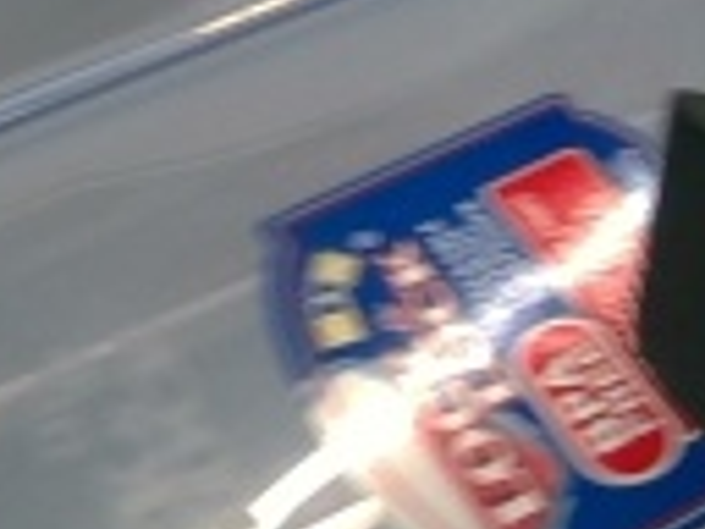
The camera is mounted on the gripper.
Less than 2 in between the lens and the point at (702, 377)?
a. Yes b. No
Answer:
b.
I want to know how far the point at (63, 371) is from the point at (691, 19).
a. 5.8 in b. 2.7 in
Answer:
a.
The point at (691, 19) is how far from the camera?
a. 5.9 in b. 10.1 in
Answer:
b.
